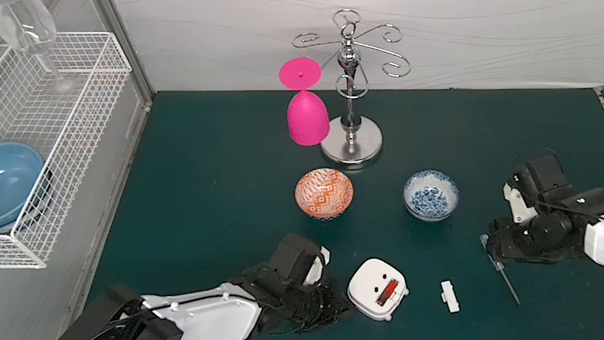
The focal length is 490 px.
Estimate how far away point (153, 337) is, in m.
0.453
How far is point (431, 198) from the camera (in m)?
1.024
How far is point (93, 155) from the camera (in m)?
0.702
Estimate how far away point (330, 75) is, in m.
0.856
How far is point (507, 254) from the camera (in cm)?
76.4
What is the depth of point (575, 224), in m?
0.606
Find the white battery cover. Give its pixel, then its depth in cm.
(448, 296), 90.3 cm
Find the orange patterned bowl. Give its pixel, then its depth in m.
(326, 192), 1.023 m
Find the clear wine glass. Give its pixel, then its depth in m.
(28, 28), 0.703 m
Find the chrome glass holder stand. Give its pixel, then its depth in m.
(351, 139), 1.110 m
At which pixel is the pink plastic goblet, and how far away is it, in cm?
(308, 114), 92.4 cm
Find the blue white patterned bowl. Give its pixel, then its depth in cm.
(428, 195), 102.4 cm
